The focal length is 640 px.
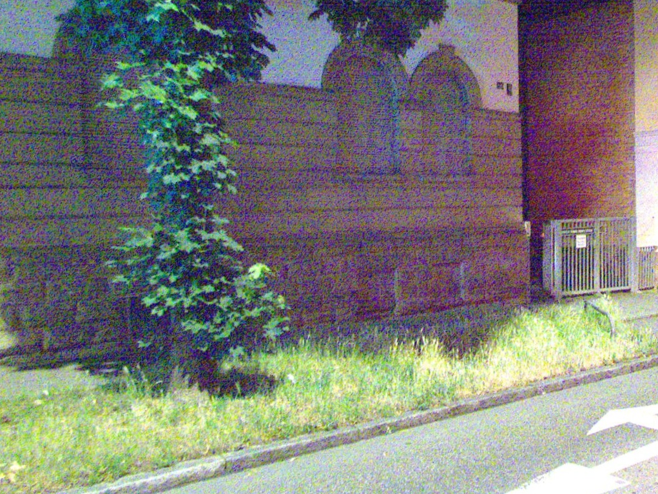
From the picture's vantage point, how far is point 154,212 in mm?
4962

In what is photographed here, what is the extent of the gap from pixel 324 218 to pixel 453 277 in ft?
8.74

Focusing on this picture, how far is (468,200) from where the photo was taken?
10.4 meters

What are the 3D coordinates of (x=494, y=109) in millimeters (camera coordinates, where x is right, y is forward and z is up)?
(2837, 10598, 2264)

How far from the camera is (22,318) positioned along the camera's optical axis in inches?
277

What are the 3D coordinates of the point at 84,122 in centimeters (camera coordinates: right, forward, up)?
(-264, 747, 133)

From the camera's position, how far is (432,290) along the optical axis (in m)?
9.93

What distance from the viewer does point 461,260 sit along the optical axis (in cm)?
1036

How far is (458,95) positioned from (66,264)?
6.39 meters

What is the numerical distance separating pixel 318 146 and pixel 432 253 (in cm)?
251

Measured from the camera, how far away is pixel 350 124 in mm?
9296

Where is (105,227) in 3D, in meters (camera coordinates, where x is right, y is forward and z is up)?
(-2.41, 7.45, 0.21)

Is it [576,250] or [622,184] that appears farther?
[622,184]

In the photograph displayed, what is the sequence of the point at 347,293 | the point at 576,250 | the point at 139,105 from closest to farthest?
1. the point at 139,105
2. the point at 347,293
3. the point at 576,250

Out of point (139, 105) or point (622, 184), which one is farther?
point (622, 184)

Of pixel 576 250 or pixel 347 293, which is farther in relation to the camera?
pixel 576 250

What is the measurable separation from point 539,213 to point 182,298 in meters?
13.6

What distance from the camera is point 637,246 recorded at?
1313cm

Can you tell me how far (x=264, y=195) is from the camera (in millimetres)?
8441

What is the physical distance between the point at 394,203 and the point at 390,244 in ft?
1.98

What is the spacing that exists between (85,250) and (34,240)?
490mm

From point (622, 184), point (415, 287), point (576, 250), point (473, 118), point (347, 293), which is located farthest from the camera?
point (622, 184)

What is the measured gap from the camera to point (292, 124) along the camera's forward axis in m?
8.60
